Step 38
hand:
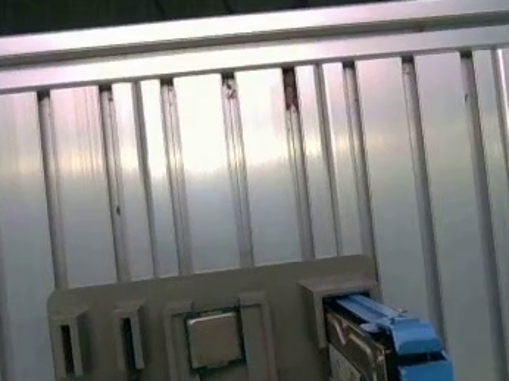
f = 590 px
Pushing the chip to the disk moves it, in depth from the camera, closer
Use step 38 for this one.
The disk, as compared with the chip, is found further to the right in the image.
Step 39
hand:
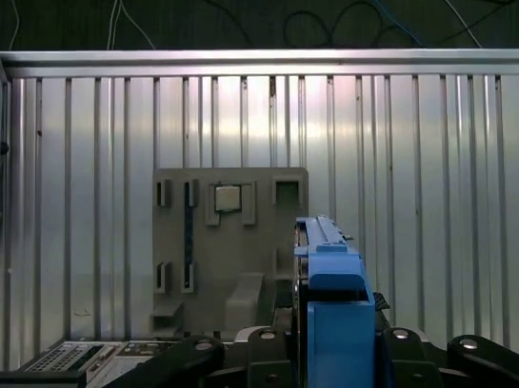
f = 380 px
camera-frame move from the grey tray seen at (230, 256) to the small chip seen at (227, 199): 0.00 m to the left, 0.08 m up and 0.01 m back
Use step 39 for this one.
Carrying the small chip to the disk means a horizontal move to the right in the frame.
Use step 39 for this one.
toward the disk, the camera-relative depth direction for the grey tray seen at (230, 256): closer
